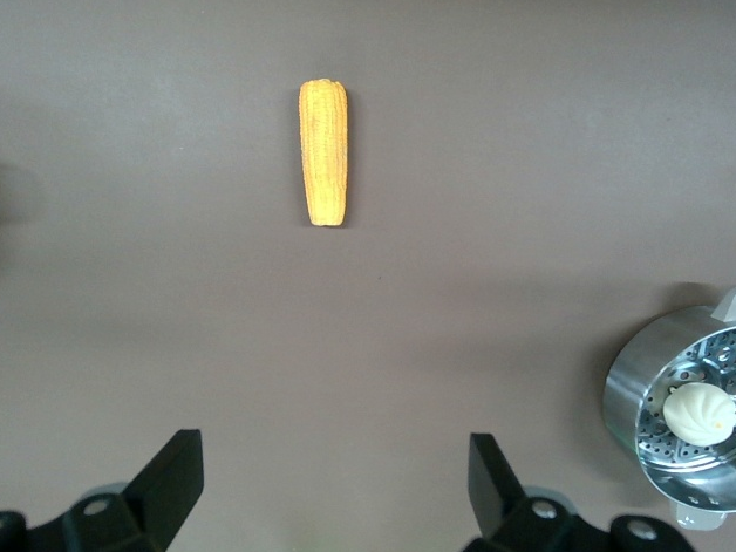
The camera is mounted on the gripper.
camera-to-pixel (28, 537) distance (mm): 103
camera range to the white bun at (700, 416) (mm): 546
est. distance the white bun at (700, 416) to pixel (93, 196) (mm): 779
pixel (20, 94) depth estimate (mm): 511
